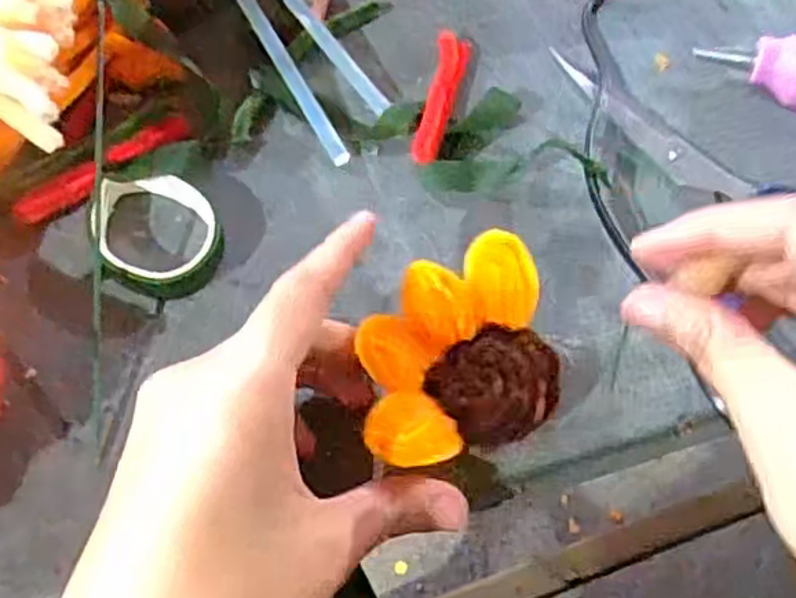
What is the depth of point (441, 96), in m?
0.339
